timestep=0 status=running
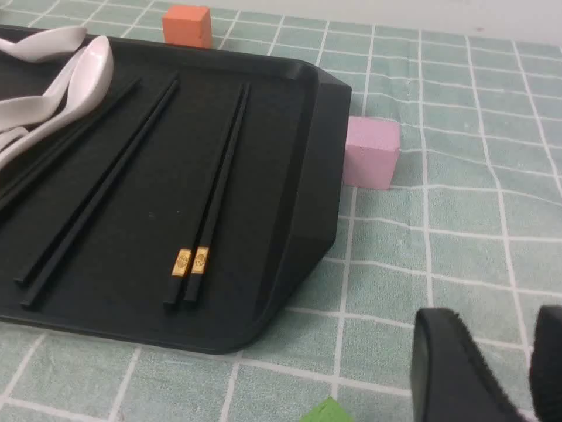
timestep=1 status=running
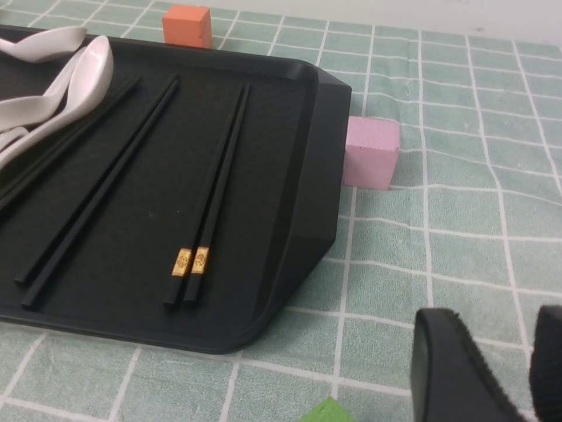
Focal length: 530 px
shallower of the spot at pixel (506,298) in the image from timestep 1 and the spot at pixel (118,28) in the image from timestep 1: the spot at pixel (506,298) in the image from timestep 1
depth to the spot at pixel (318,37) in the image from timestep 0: 54.9 cm
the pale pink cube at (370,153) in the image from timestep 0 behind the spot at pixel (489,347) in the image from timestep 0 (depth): 7.7 cm
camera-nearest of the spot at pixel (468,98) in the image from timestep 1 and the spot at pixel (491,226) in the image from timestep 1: the spot at pixel (491,226) in the image from timestep 1
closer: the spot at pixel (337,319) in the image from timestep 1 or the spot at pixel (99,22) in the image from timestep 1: the spot at pixel (337,319) in the image from timestep 1
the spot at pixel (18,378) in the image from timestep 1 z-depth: 24.1 cm
